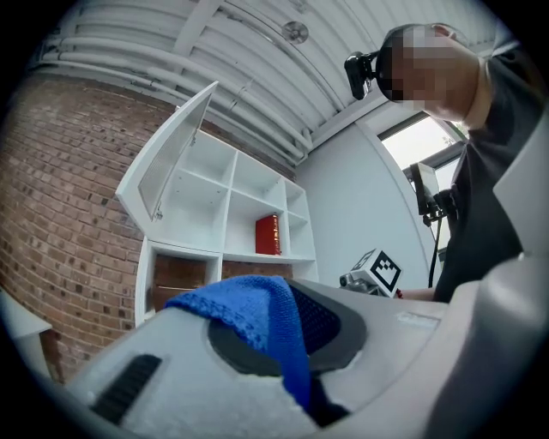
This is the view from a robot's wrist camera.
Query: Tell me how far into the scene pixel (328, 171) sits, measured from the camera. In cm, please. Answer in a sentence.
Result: From the lens, pixel (328, 171) is about 142.8 centimetres away.
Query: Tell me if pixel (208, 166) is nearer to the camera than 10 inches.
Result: No.
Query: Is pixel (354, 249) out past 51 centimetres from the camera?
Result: Yes.
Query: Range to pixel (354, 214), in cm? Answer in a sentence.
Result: From the lens, pixel (354, 214) is about 109.5 centimetres away.
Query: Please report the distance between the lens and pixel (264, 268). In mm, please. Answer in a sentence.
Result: Pixel (264, 268) is at a depth of 980 millimetres.
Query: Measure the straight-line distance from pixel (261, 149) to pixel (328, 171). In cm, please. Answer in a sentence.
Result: In the real scene, pixel (261, 149) and pixel (328, 171) are separated by 85.5 centimetres, point to point.
